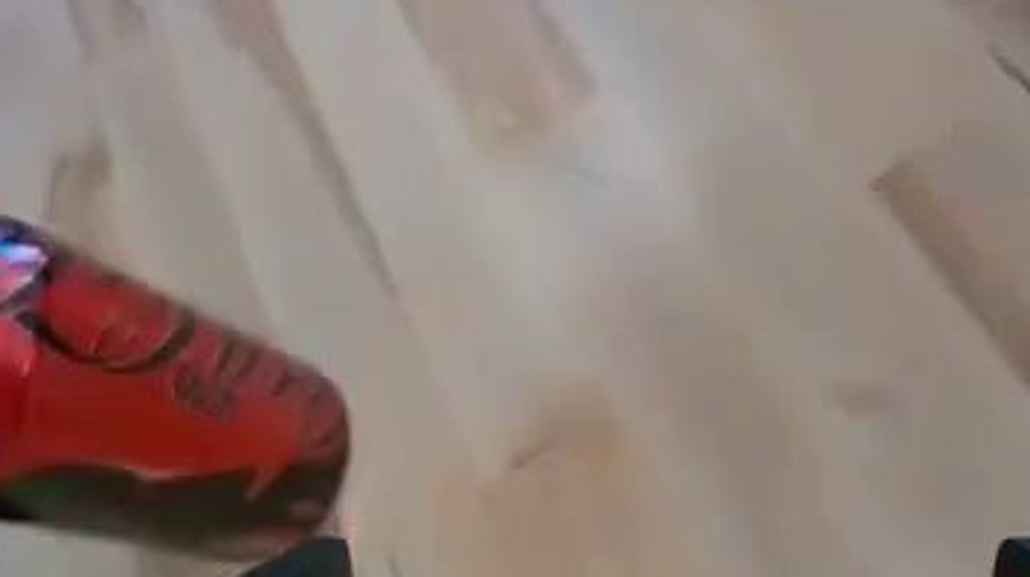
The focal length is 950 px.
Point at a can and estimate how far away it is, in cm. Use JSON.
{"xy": [21, 392], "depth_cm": 18.8}
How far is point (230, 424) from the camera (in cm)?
23.4
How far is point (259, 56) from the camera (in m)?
0.357
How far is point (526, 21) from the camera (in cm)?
30.7
